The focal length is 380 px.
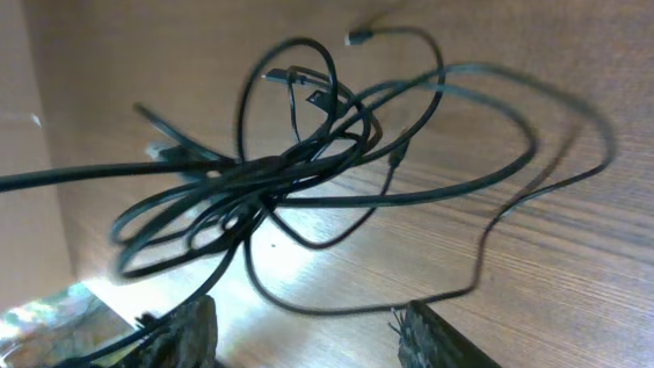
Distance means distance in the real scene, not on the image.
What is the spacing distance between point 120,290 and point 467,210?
701 mm

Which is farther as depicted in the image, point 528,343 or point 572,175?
point 528,343

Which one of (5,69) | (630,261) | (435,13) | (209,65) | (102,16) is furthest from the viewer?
(5,69)

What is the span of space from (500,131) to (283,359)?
0.354 m

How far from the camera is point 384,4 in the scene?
0.279m

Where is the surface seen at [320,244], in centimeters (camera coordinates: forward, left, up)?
(37.0, 0.7, -5.9)

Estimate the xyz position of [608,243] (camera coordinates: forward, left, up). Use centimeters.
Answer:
(22.9, -16.7, -3.5)

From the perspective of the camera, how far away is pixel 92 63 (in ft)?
1.941

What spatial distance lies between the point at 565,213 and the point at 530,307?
0.235 feet

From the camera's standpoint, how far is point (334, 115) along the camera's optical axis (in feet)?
1.032

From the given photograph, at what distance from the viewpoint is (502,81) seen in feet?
0.800

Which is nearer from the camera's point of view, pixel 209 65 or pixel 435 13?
pixel 435 13

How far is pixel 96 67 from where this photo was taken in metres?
0.583

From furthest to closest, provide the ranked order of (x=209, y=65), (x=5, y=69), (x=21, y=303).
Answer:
(x=21, y=303)
(x=5, y=69)
(x=209, y=65)

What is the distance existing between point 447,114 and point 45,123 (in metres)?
0.866

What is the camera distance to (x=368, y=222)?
0.331m

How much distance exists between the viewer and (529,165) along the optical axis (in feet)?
0.804

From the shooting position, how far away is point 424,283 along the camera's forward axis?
0.310m

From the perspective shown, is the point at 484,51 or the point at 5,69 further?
the point at 5,69

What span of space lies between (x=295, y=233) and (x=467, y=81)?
22.0 centimetres

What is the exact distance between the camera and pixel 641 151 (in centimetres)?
21.0

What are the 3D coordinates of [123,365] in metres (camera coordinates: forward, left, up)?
(0.058, 0.032, -0.029)

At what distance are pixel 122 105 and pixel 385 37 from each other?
1.472 ft
